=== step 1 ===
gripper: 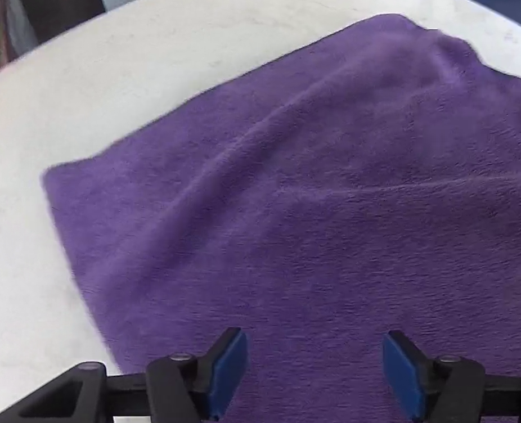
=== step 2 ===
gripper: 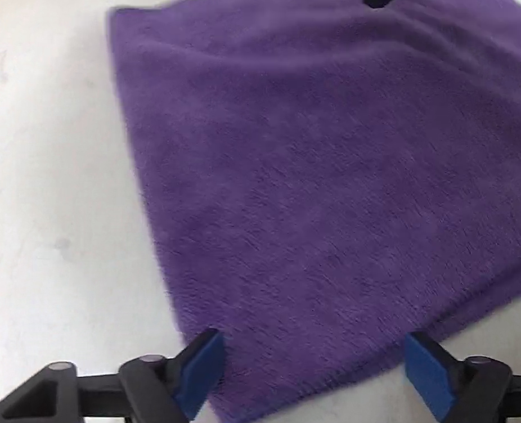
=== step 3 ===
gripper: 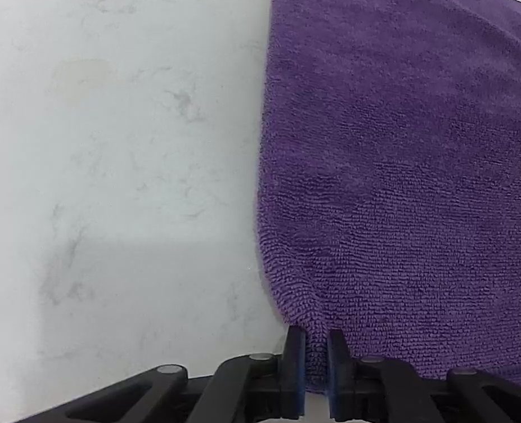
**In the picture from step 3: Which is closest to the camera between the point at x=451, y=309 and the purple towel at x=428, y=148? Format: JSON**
{"result": "point at x=451, y=309"}

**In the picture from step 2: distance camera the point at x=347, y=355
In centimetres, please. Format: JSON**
{"result_cm": 15.7}

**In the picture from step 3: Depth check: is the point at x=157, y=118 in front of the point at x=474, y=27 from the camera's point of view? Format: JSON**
{"result": true}

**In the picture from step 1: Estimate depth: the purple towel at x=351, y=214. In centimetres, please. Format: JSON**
{"result_cm": 19.7}

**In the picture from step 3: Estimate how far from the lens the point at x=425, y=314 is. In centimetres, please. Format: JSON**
{"result_cm": 17.7}

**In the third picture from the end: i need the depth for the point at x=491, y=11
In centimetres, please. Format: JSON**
{"result_cm": 34.8}

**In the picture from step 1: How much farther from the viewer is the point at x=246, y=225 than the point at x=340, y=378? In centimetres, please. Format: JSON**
{"result_cm": 5.3}

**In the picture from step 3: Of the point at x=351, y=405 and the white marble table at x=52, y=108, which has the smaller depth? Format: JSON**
{"result": "point at x=351, y=405"}

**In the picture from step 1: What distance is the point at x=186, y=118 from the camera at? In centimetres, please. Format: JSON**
{"result_cm": 27.3}

